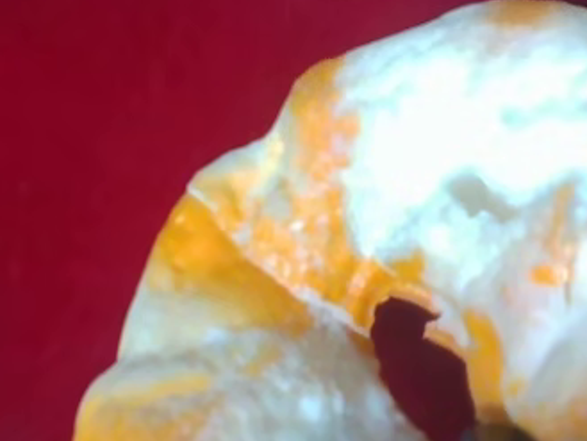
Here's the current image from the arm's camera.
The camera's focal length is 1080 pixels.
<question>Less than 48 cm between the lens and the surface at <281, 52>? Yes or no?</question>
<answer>yes</answer>
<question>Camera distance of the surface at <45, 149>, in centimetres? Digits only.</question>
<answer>22.2</answer>
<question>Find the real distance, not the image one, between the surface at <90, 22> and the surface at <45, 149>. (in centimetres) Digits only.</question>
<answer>2.8</answer>
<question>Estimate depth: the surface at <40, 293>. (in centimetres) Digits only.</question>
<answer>22.0</answer>
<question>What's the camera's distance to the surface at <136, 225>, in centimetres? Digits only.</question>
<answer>22.0</answer>
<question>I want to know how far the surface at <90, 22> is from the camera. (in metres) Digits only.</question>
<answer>0.224</answer>
